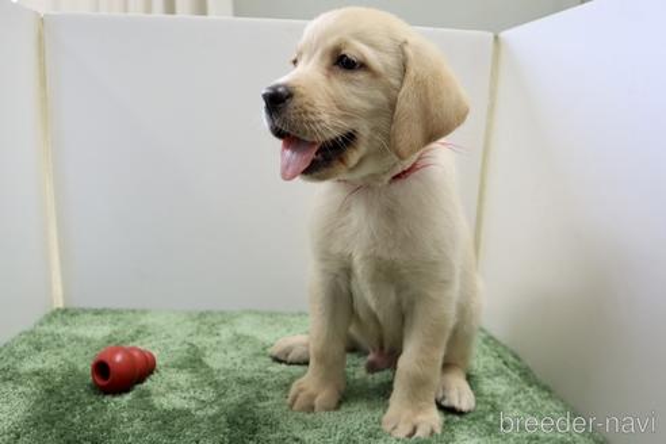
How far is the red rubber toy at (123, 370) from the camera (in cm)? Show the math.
Edges: (90, 368), (155, 368)
True size ≈ 6.2 cm
Size in pixels = 155 − 90 = 65 px
Focal length ≈ 690 px
Distance from the camera = focal length × true size ÷ size in pixels = 690 × 6.2 ÷ 65 = 65.8 cm
